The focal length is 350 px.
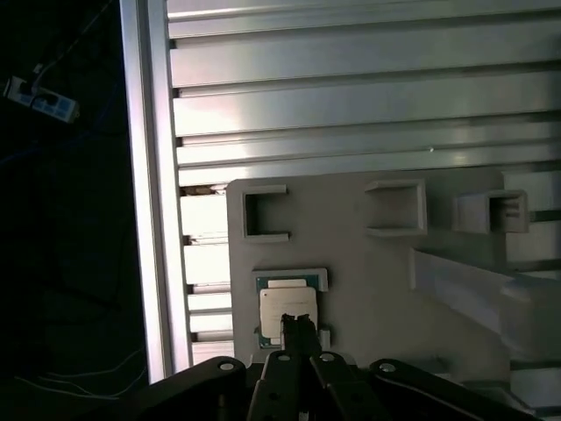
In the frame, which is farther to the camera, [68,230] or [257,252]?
[68,230]

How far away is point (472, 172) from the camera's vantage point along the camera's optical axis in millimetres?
271

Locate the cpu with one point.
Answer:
(287, 309)

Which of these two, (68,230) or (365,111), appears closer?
(365,111)

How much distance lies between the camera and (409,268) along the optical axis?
0.272 meters

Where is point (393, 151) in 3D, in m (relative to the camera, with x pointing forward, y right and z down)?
(0.277, 0.091, -0.052)

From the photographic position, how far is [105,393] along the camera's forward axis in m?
1.142

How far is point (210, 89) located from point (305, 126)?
83 mm

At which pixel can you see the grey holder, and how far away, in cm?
(376,289), 27.3 cm

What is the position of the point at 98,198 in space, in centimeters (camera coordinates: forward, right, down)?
(111.0, -57.9, -5.9)

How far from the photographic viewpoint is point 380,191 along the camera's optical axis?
27.0 cm

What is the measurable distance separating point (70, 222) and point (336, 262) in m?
1.104

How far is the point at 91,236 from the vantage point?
3.650 ft

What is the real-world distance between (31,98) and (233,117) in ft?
3.843

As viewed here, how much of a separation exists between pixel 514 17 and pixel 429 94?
0.088 metres

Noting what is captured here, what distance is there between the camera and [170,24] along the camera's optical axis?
27.9 centimetres

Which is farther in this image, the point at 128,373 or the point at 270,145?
the point at 128,373

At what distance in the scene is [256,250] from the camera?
0.275 meters

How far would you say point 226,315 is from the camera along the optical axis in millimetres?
283
